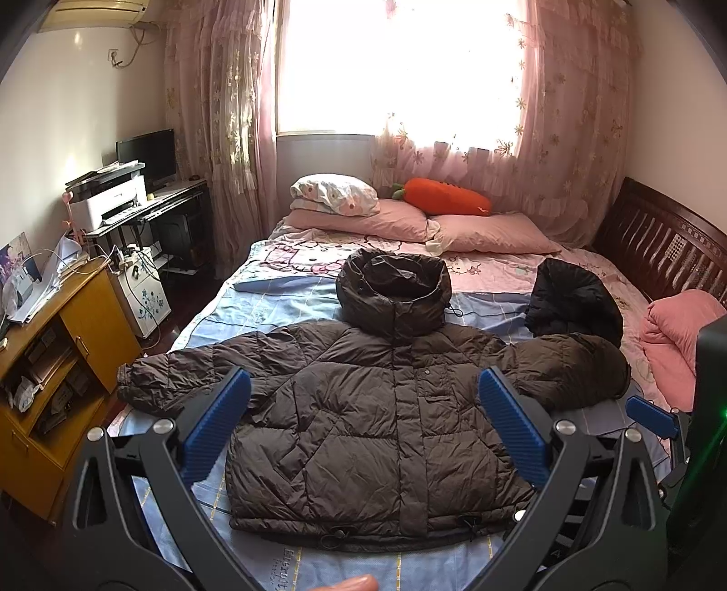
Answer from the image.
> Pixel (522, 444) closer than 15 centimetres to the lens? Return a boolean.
True
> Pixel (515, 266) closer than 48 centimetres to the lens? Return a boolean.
False
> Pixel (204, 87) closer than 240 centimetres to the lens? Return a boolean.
True
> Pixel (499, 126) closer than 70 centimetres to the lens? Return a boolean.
False
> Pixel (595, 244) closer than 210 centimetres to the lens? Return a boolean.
True
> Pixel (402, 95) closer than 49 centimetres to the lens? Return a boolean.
False
